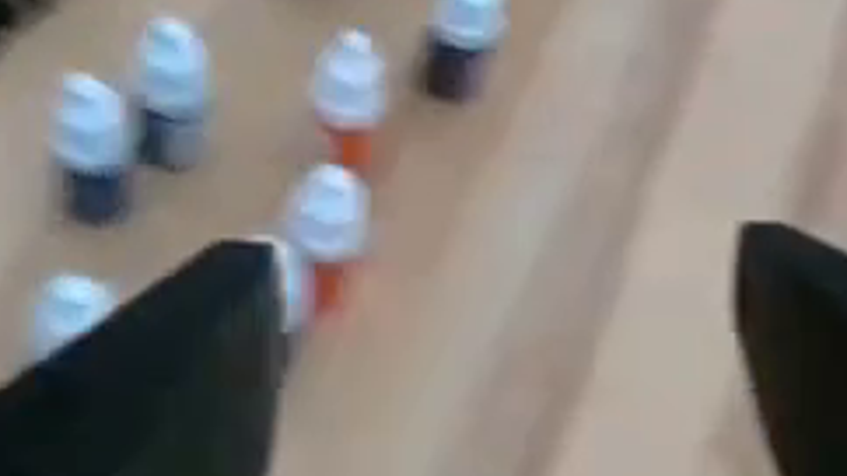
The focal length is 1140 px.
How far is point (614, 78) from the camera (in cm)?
35.0
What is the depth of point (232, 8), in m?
0.345
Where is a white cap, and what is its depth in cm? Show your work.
Location: (348, 68)
Edge pixels: (348, 33), (348, 127)
Size in pixels = 127 − 33 = 94 px
Physical size ≈ 2.4 cm
Distance from the camera = focal length × physical size / size in pixels = 1140 × 2.4 / 94 = 29.1 cm
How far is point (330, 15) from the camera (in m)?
0.349
